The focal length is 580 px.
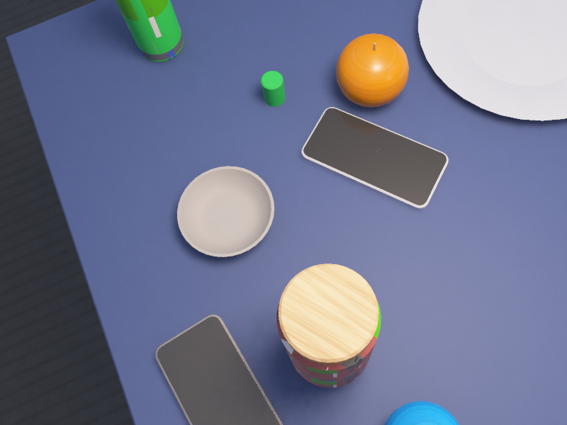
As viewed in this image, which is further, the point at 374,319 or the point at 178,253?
the point at 178,253

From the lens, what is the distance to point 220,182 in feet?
1.978

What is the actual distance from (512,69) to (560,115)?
76 mm

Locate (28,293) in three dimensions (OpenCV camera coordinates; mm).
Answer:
(-662, 211, 1516)

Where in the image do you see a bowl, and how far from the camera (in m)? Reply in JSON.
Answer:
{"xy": [225, 211], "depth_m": 0.596}

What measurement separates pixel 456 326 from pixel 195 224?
27.0 cm

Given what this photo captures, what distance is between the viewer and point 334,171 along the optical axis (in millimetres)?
602

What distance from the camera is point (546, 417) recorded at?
504 mm

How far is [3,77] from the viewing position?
1786 millimetres

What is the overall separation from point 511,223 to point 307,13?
0.335 meters

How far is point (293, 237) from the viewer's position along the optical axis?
23.00 inches

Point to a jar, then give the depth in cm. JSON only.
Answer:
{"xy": [329, 324], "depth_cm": 39.9}

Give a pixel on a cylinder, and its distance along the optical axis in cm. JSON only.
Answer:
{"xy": [273, 88], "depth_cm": 61.1}

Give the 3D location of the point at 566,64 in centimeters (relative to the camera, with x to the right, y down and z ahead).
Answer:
(30.5, -15.9, 63.0)

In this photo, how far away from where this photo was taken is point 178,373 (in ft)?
1.754

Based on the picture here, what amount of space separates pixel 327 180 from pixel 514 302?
0.705 feet

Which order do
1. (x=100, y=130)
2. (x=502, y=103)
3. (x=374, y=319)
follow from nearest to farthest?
(x=374, y=319) → (x=502, y=103) → (x=100, y=130)

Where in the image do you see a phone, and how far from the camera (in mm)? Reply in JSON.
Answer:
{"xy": [375, 157], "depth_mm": 601}

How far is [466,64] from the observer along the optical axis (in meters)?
0.635

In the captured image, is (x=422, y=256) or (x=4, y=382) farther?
(x=4, y=382)

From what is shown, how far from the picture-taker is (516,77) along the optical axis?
2.062ft
